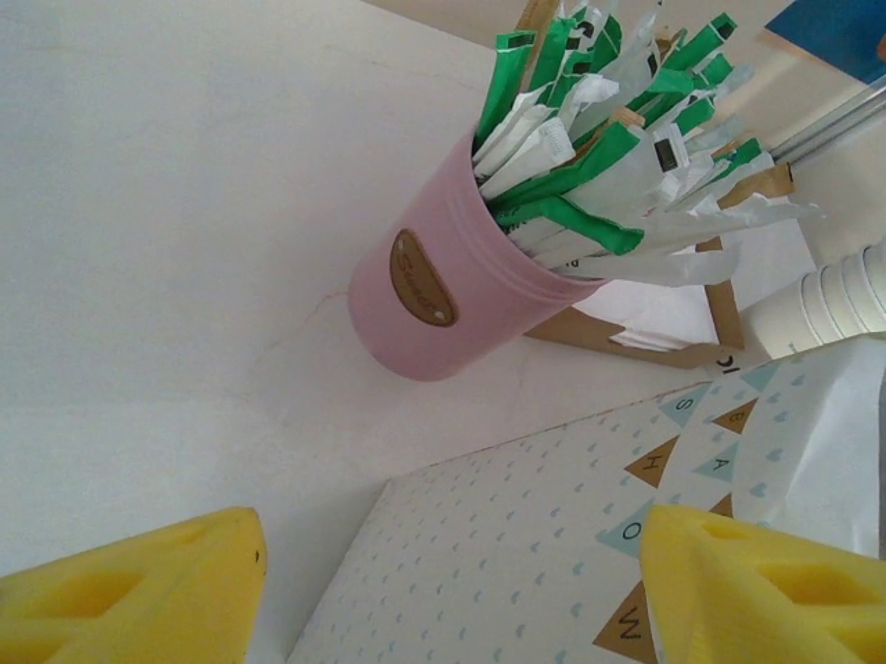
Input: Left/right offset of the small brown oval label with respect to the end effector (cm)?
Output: Approximately 1.4 cm to the left.
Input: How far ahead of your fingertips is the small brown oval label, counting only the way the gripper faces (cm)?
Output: Still 20.1 cm.
